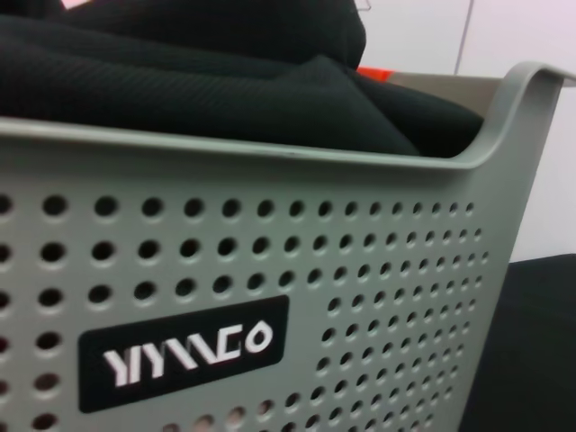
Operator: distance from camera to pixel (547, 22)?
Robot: 22.6 in.
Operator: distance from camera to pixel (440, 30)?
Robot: 22.3 in.
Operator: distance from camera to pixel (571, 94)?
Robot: 25.1 in.
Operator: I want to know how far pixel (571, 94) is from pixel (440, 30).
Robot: 7.6 in.
